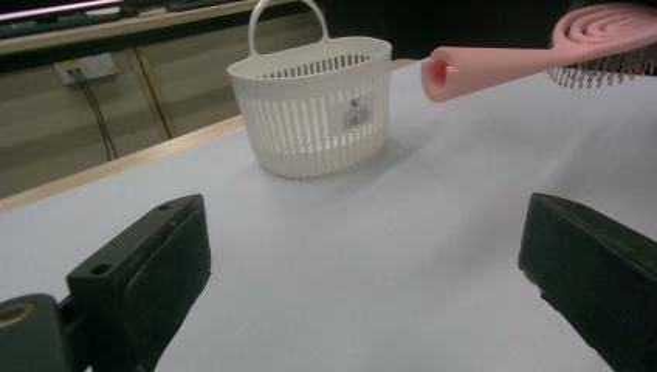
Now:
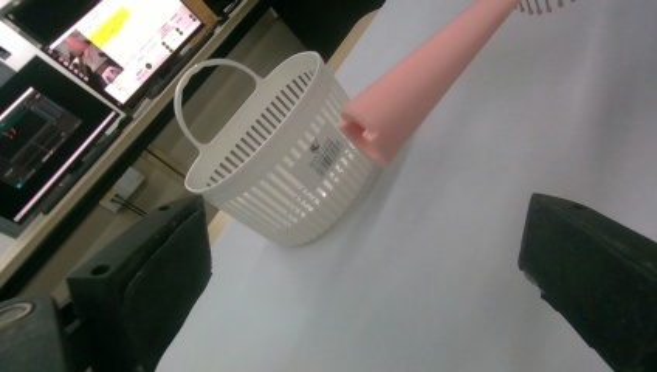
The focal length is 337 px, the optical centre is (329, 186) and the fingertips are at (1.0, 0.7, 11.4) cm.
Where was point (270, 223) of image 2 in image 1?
[279, 141]
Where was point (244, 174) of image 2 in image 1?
[292, 85]
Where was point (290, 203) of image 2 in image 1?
[309, 134]
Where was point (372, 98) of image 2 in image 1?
[465, 51]
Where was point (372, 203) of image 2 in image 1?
[368, 173]
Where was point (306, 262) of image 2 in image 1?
[285, 193]
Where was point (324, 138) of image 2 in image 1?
[364, 102]
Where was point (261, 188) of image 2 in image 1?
[298, 105]
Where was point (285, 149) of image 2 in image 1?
[335, 89]
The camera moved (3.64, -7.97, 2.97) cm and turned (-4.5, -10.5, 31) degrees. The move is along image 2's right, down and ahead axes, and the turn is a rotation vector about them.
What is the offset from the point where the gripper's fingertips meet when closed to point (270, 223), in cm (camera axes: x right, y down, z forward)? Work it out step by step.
In image 1: (279, 141)
Lens distortion: small
Without the rotation = (279, 141) rotated by (4.5, 10.5, -31) degrees = (315, 132)
Disparity in y = 132 - 223 = -91 px
Pixels from centre = 132 - 186 = -54 px
Depth = (focal length * move down - pixels from centre * move ahead) / disparity = (337 * (-7.97) - (-54) * 2.97) / (-91) = (-2685.89 - (-160.38)) / (-91) = -2525.51 / (-91) = 27.8 cm
Right of the camera = (x - centre x) * depth / focal length = (270 - 329) * 27.8 / 337 = -4.9 cm
Down from the camera = (y - centre y) * depth / focal length = (223 - 186) * 27.8 / 337 = 3.1 cm
Offset = (right, down, depth) - fingertips = (-4.9, 3.1, 27.8) - (1.0, 0.7, 11.4) = (-5.9, 2.4, 16.4) cm
Between the fingers? no
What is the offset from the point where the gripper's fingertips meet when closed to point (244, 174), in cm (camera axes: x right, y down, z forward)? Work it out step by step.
In image 1: (292, 85)
Lens distortion: small
Without the rotation = (292, 85) rotated by (4.5, 10.5, -31) degrees = (297, 76)
Disparity in y = 76 - 174 = -98 px
Pixels from centre = 76 - 186 = -110 px
Depth = (focal length * move down - pixels from centre * move ahead) / disparity = (337 * (-7.97) - (-110) * 2.97) / (-98) = (-2685.89 - (-326.7)) / (-98) = -2359.19 / (-98) = 24.1 cm
Right of the camera = (x - centre x) * depth / focal length = (244 - 329) * 24.1 / 337 = -6.1 cm
Down from the camera = (y - centre y) * depth / focal length = (174 - 186) * 24.1 / 337 = -0.9 cm
Offset = (right, down, depth) - fingertips = (-6.1, -0.9, 24.1) - (1.0, 0.7, 11.4) = (-7.1, -1.6, 12.7) cm
Between the fingers? no
